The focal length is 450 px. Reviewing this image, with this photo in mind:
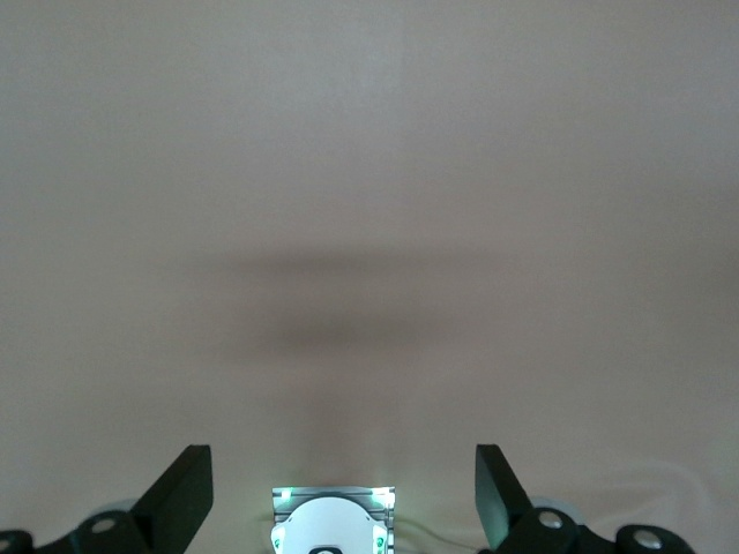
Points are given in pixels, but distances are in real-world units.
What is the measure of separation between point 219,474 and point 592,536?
2.266 feet

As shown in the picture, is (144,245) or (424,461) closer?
(144,245)

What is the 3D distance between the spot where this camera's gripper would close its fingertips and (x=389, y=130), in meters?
0.460

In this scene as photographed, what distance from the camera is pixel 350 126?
546 millimetres

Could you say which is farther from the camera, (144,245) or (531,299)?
(531,299)

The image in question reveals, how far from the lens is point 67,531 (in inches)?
27.77

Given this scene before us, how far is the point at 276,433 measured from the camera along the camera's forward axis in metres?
0.669

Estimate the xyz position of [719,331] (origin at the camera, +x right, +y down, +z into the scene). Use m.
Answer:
(0.509, 0.073, 0.651)

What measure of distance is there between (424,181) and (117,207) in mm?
390

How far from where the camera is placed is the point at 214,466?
68.1cm

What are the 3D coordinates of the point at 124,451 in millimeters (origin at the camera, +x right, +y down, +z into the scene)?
(-374, 255, 667)

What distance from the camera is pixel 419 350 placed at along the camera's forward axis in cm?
63.9

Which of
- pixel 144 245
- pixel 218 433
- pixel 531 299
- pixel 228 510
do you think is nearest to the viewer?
pixel 144 245

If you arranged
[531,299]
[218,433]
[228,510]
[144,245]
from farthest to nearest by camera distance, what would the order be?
[228,510] → [218,433] → [531,299] → [144,245]

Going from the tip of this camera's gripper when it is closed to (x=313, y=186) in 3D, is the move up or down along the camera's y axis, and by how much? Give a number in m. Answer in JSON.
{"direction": "up", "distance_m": 0.183}

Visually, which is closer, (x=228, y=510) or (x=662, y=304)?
(x=662, y=304)

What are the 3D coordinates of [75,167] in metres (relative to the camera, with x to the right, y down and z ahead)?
(-0.366, -0.141, 0.546)

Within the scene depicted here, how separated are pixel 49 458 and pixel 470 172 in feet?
2.421

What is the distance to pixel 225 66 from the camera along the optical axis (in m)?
0.520

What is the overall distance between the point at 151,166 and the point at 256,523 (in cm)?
56.5

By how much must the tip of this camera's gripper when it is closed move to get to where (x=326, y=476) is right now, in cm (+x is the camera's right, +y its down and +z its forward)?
(-6.3, 24.1, 53.2)

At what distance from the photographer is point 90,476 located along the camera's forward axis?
26.67 inches

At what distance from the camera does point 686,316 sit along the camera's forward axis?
25.26 inches

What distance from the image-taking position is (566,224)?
594 millimetres

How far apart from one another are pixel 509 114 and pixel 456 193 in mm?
114

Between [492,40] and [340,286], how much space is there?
35.5 cm

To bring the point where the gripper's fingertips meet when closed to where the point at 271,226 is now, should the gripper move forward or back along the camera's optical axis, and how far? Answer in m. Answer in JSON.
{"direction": "forward", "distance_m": 0.414}
